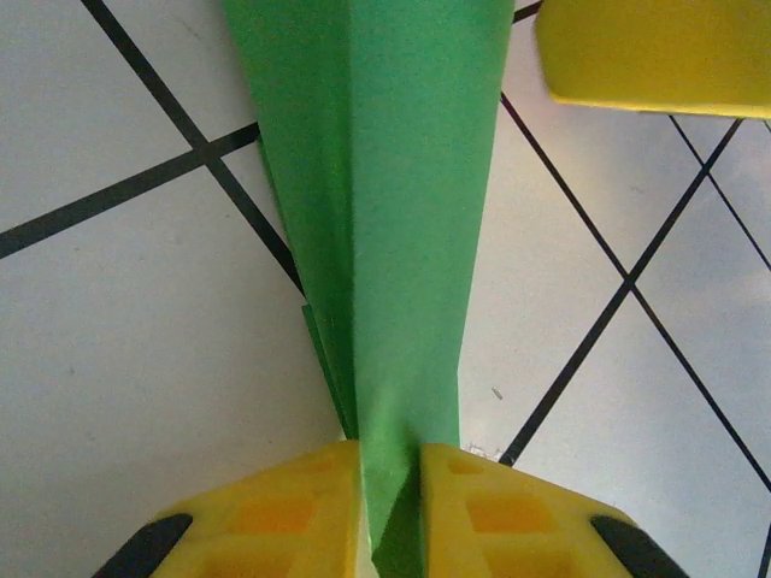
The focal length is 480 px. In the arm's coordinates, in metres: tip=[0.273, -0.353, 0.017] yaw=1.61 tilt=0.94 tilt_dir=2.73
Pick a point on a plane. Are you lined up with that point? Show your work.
Plane: at (398, 180)
Spot straight below the gripper: (379, 465)
Offset right in the image: about 0.003 m
Offset up in the image: about 0.067 m
Image right, in the arm's axes = (cos(yaw), sin(yaw)) = (cos(1.61), sin(1.61)) = (-0.039, 0.999)
Image up, in the arm's axes = (-sin(yaw), cos(yaw)) = (-0.999, -0.039)
Move = offset right * image right + offset up * image up = 0.003 * (-0.039, 0.999) + 0.067 * (-0.999, -0.039) = (-0.067, 0.000) m
Target = tip + move = (0.273, -0.353) + (-0.067, 0.000) = (0.206, -0.353) m
Distance to move = sqrt((-0.067)^2 + 0.000^2) = 0.067 m
Lined up (within 0.02 m)? 0.067 >= 0.02, so no
